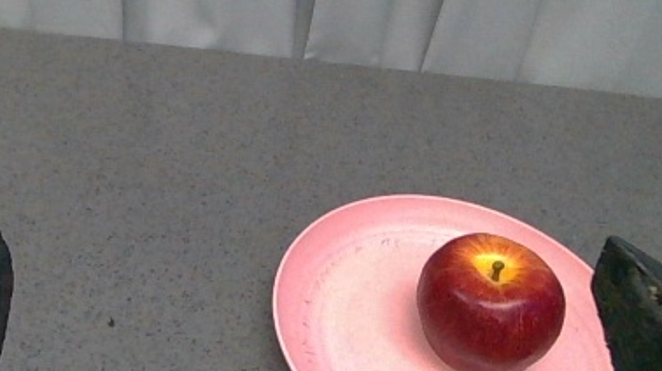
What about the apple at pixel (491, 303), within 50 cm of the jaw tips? yes
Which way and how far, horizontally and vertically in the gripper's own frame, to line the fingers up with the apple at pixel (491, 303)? 13.2 cm right, 20.6 cm down
